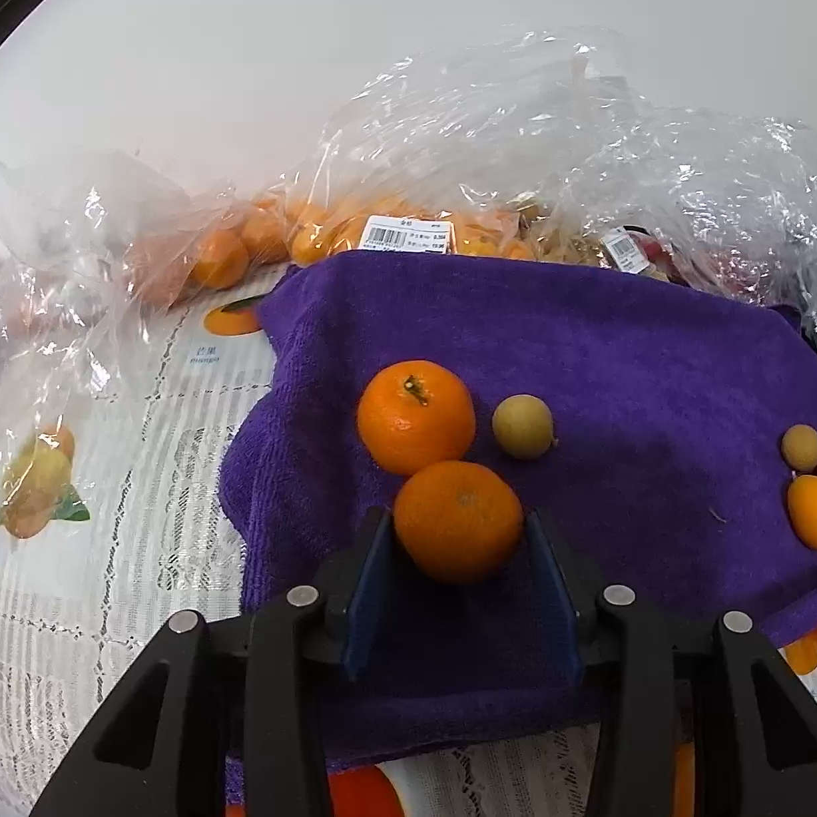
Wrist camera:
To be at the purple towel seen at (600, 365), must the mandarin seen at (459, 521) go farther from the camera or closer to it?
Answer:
farther
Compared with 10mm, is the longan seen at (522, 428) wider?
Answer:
Yes
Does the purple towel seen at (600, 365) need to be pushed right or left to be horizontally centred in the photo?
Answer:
left
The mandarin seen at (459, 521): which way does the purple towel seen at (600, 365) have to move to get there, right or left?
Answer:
left
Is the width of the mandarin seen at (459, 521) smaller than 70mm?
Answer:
Yes
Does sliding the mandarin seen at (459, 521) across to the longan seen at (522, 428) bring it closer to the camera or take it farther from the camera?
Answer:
farther
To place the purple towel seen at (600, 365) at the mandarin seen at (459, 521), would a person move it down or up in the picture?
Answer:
down
